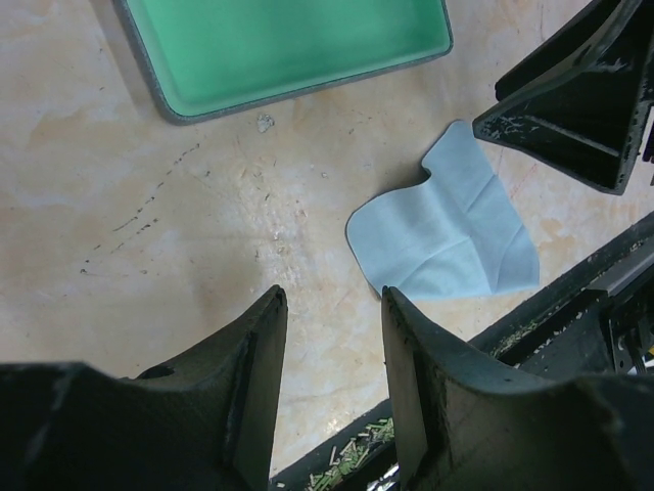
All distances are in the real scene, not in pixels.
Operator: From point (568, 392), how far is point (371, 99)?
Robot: 20cm.
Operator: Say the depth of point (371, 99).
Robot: 21cm.
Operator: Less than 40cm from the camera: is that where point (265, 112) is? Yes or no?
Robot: Yes.
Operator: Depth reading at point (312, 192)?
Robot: 20cm.
